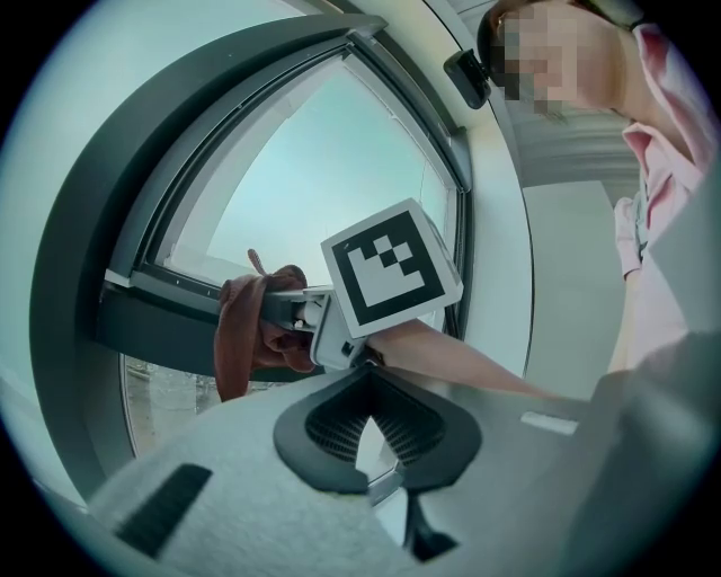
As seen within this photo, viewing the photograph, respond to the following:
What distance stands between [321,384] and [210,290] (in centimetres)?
17.7

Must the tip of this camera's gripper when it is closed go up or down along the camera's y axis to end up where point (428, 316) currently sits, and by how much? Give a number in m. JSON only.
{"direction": "down", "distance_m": 0.065}

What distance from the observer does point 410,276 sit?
0.292 ft

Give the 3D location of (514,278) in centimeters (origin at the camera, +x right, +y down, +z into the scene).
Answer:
(59.9, -2.6, 55.3)

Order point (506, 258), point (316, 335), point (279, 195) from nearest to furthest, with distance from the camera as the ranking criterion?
point (316, 335)
point (279, 195)
point (506, 258)

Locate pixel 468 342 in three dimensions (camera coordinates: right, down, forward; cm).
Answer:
(42.4, 23.2, 61.7)

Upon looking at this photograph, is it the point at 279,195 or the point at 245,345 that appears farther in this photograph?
the point at 279,195

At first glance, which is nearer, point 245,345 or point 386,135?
point 245,345

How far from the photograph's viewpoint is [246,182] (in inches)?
8.67

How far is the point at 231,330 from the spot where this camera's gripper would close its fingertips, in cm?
11.6

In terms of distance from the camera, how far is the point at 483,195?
28.27 inches

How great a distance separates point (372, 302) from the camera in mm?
93

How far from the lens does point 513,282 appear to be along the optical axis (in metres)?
0.553

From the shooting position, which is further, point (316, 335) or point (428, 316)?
point (428, 316)

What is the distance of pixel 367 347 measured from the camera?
0.119 meters

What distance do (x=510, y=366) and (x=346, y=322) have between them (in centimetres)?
72.0

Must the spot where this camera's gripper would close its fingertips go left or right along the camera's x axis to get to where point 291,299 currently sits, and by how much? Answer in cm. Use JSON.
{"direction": "left", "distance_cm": 7.0}

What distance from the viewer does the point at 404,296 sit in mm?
89

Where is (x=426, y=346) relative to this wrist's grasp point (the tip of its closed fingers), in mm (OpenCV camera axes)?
(35, -11, 2)

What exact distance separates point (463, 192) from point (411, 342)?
92.6 centimetres

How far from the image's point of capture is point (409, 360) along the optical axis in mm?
114

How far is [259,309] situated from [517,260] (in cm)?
84.2

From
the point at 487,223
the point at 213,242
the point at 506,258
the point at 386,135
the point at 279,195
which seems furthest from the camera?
the point at 487,223

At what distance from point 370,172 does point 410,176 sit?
0.717 feet

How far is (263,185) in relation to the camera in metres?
0.240

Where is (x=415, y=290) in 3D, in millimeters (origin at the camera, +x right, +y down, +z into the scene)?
(27, 2, 88)

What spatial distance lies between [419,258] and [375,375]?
0.073 m
